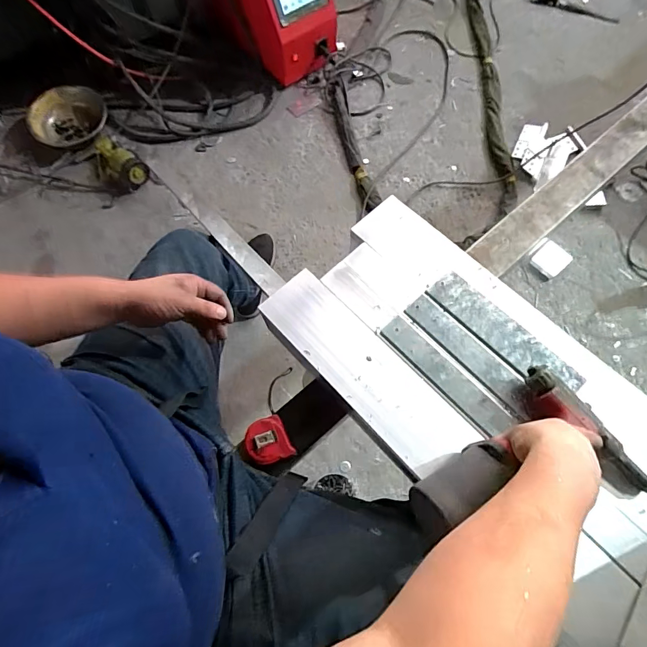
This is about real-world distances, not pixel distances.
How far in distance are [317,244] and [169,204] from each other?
537mm

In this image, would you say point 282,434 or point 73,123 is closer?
point 282,434

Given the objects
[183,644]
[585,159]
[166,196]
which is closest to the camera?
[183,644]

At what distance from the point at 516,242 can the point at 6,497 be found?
814 mm

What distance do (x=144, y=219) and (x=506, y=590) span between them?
4.661 feet

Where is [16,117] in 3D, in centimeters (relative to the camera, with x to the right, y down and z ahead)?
(-108.2, -72.9, 142.3)

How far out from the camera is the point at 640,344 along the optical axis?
44.92 inches

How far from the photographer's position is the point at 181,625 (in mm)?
271

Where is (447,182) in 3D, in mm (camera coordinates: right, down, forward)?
(419, -477, 1360)

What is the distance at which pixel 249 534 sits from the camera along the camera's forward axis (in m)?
0.47

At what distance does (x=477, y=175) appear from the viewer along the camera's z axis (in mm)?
1356

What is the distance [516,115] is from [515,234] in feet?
3.11

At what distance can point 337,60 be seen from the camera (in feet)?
4.94

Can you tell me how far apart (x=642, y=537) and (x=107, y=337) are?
29.09 inches

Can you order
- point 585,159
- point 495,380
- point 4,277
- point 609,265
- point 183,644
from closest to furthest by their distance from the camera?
1. point 183,644
2. point 4,277
3. point 495,380
4. point 585,159
5. point 609,265

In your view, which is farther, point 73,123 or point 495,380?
point 73,123

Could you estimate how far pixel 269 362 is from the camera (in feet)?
3.81

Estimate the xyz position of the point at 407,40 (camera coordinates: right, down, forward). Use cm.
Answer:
(34.7, -117.5, 167.1)

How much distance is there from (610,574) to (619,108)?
1.30 metres

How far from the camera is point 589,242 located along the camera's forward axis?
1.27m

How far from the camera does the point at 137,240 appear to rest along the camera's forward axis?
1338 mm

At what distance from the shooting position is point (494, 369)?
22.38 inches

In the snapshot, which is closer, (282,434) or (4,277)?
(4,277)
